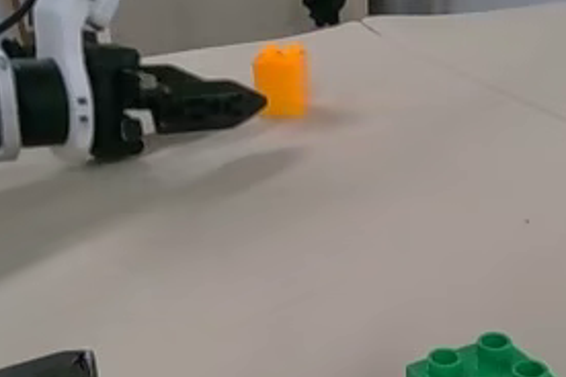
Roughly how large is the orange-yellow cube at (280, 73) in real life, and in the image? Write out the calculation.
True size: about 4.5 cm
Edges: (280, 48), (280, 117)
Apparent size = 117 - 48 = 69 px
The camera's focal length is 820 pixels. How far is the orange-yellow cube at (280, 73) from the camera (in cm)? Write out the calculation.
Distance from the camera = focal length * true size / apparent size = 820 * 4.5 / 69 = 53.5 cm
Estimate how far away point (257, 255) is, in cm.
36.8
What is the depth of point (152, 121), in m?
0.493
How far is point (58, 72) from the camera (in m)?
0.442
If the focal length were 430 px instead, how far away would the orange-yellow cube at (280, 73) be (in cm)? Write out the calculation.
Distance from the camera = focal length * true size / apparent size = 430 * 4.5 / 69 = 28.0 cm
